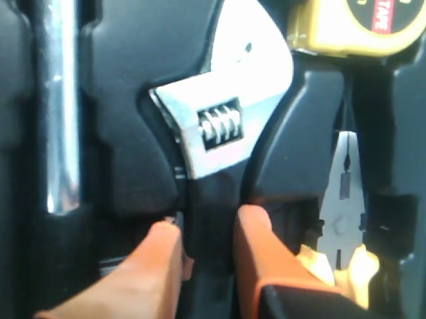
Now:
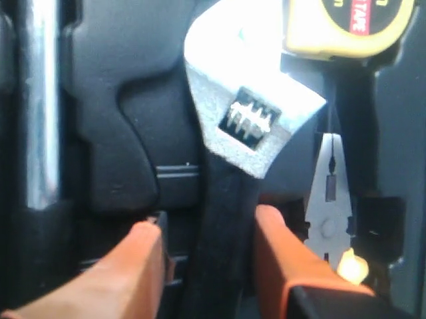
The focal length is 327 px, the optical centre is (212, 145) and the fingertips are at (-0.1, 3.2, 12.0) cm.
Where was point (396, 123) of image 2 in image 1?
[414, 122]
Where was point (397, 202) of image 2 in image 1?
[409, 200]
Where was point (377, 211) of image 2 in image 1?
[389, 207]
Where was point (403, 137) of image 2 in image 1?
[420, 136]
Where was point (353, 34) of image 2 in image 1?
[375, 33]
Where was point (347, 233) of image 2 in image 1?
[360, 229]
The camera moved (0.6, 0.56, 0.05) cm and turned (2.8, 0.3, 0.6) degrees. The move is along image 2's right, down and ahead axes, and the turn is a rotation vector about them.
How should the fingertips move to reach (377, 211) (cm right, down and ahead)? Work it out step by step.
Match in image 1: (389, 207)
Lens distortion: small
Corrected for the turn = (389, 207) rotated by (-2.8, -0.3, -0.6) degrees = (389, 222)
Disparity in x = 389 − 377 = 12 px
Pixels from centre = 389 − 212 = 177 px
Depth = (focal length × move right − pixels from centre × move ahead) ÷ disparity = (327 × 0.6 − 177 × 0.05) ÷ 12 = (196.2 − 8.85) ÷ 12 = 187.35 ÷ 12 = 15.6 cm
Right of the camera = (x − centre x) × depth ÷ focal length = (377 − 212) × 15.6 ÷ 327 = 7.9 cm
Down from the camera = (y − centre y) × depth ÷ focal length = (211 − 145) × 15.6 ÷ 327 = 3.1 cm
Offset = (right, down, depth) − fingertips = (7.9, 3.1, 15.6) − (-0.1, 3.2, 12.0) = (8.0, -0.1, 3.6) cm
Between the fingers? no
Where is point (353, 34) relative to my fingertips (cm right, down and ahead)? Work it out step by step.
Match in image 1: (375, 33)
Lens distortion: small
Corrected for the turn = (375, 33) rotated by (-2.8, -0.3, -0.6) degrees = (369, 49)
Disparity in x = 369 − 353 = 16 px
Pixels from centre = 369 − 212 = 157 px
Depth = (focal length × move right − pixels from centre × move ahead) ÷ disparity = (327 × 0.6 − 157 × 0.05) ÷ 16 = (196.2 − 7.85) ÷ 16 = 188.35 ÷ 16 = 11.8 cm
Right of the camera = (x − centre x) × depth ÷ focal length = (353 − 212) × 11.8 ÷ 327 = 5.1 cm
Down from the camera = (y − centre y) × depth ÷ focal length = (34 − 145) × 11.8 ÷ 327 = -4.0 cm
Offset = (right, down, depth) − fingertips = (5.1, -4.0, 11.8) − (-0.1, 3.2, 12.0) = (5.2, -7.2, -0.2) cm
Between the fingers? no
